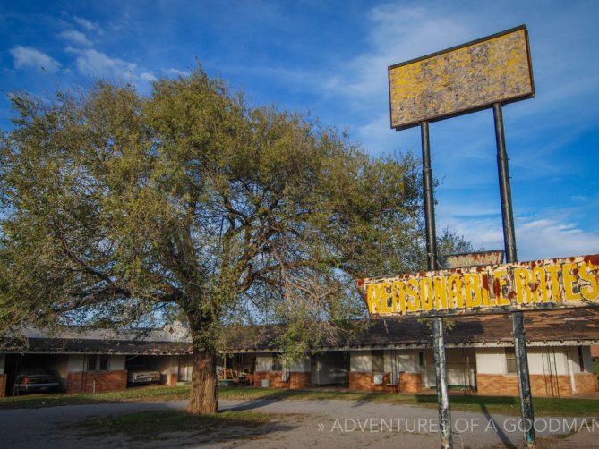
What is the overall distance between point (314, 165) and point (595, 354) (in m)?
54.4

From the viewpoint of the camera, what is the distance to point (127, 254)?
1147 cm

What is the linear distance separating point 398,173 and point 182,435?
9772 mm

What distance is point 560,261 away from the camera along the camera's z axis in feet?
24.4

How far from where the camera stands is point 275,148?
47.4ft

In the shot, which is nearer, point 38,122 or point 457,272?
point 457,272

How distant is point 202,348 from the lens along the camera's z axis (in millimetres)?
15622

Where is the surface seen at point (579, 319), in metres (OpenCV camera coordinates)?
(13.65, 4.64, 23.64)

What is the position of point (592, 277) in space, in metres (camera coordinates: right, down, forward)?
(4.30, 0.78, 7.14)

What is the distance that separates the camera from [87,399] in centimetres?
2694

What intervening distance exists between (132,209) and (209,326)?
424 centimetres

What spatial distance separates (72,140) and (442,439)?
501 inches

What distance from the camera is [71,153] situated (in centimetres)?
1408

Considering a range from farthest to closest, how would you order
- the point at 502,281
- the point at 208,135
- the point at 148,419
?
the point at 148,419
the point at 208,135
the point at 502,281

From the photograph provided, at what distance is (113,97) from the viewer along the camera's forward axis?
1585 centimetres

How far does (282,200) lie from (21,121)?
831 centimetres

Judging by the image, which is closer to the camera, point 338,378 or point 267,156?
point 267,156

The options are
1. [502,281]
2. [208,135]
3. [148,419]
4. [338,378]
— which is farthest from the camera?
[338,378]

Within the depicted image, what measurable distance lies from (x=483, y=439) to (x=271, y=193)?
8872mm

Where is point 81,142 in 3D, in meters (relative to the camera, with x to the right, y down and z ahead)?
(-6.48, -2.43, 14.38)

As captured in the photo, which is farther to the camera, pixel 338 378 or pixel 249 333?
pixel 338 378

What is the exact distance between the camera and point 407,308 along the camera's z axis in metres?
8.59

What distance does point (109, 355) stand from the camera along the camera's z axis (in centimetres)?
3436
